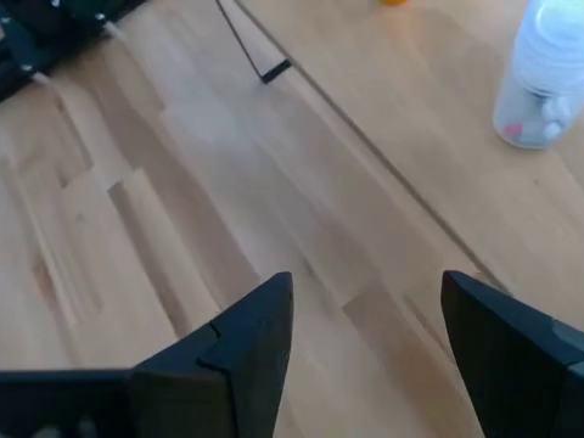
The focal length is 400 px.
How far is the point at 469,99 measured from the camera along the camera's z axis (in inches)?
7.44

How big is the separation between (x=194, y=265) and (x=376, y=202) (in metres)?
0.178

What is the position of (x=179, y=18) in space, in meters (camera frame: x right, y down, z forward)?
(-0.137, -0.247, 0.502)

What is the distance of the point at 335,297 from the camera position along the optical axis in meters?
0.326

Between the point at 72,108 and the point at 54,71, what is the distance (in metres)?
0.077

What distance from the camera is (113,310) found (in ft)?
1.263

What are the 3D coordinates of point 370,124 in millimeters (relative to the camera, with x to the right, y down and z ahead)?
(41, -49, 200)

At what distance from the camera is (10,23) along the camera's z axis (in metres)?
0.532

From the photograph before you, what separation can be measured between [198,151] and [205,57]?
12.5cm

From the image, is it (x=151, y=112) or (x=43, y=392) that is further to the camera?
(x=151, y=112)

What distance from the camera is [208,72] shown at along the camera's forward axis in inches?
17.96

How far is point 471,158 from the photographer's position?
178 millimetres

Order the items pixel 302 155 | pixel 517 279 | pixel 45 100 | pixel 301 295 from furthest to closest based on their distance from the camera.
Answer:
pixel 45 100, pixel 302 155, pixel 301 295, pixel 517 279

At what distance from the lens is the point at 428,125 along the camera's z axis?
0.191 meters

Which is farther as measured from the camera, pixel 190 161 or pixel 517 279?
pixel 190 161

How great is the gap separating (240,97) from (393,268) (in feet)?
0.809

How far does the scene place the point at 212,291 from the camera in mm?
362

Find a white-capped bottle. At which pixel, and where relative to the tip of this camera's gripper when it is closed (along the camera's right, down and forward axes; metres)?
[554,67], offset (0.069, -0.072, 0.021)
